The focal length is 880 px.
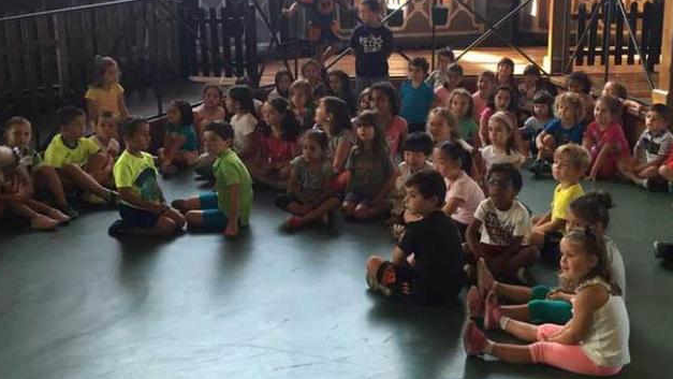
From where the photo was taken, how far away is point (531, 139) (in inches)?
288

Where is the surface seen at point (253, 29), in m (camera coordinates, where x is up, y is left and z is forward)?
(1.71, 0.88, 9.51)

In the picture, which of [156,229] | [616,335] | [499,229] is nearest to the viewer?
[616,335]

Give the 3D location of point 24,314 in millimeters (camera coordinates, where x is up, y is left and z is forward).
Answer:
(-573, 1436, 4106)

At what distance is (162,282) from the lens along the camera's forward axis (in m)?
4.50

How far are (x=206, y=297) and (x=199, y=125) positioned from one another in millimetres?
3420

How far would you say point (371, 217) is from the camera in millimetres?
5611

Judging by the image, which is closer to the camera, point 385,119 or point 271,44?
point 385,119

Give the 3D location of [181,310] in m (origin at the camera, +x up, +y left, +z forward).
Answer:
(-0.56, 0.72, 4.11)

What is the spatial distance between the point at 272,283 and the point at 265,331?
630 mm

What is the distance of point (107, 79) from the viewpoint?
7153 mm

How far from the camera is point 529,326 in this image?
145 inches

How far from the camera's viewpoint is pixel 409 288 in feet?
13.7

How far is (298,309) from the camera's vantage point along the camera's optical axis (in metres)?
4.10

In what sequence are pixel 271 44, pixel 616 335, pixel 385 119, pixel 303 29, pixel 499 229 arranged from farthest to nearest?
pixel 303 29 → pixel 271 44 → pixel 385 119 → pixel 499 229 → pixel 616 335

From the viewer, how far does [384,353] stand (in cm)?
360

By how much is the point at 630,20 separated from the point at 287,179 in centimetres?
444

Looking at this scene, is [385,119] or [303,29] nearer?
[385,119]

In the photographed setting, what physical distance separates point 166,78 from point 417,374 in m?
7.07

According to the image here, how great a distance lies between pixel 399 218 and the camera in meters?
5.40

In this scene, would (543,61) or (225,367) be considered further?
(543,61)

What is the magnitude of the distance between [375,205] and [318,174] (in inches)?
16.4

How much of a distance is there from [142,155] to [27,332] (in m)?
1.74
